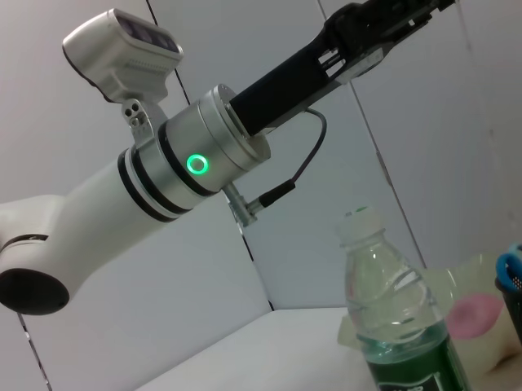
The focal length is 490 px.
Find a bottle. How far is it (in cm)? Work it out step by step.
Pixel: (406, 348)
Edge pixels: (353, 324), (430, 293)
Size in the image = sqrt((430 - 353)^2 + (324 - 293)^2) = 83 px
True size: about 5.5 cm
Depth = focal length * true size / size in the image = 490 * 5.5 / 83 = 32.5 cm
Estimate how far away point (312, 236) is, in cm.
79.4
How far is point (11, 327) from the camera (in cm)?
76.1
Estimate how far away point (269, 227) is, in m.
0.884
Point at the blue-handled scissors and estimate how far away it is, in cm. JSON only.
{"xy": [508, 262], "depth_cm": 32.3}
